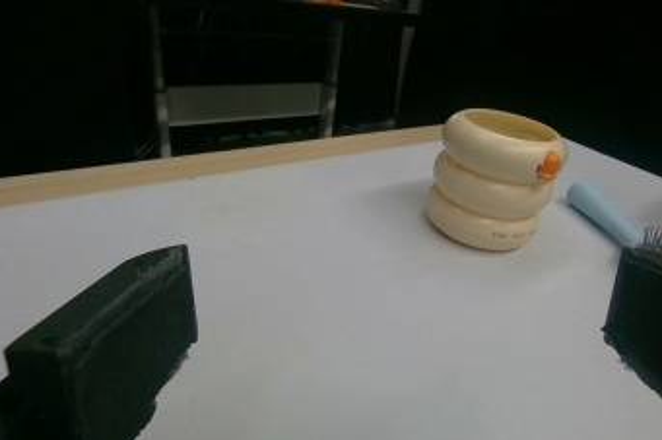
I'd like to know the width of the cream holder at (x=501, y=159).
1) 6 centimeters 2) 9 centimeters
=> 2)
